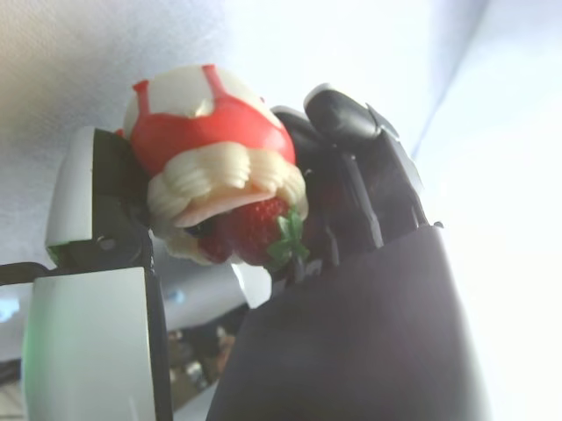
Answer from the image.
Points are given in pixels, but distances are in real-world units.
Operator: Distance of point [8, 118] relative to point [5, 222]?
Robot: 80mm.
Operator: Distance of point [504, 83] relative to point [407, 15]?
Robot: 123mm.
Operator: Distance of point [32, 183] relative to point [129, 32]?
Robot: 96mm.
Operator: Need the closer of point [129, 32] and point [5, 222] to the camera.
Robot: Point [129, 32].
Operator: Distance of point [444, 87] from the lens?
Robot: 279mm.
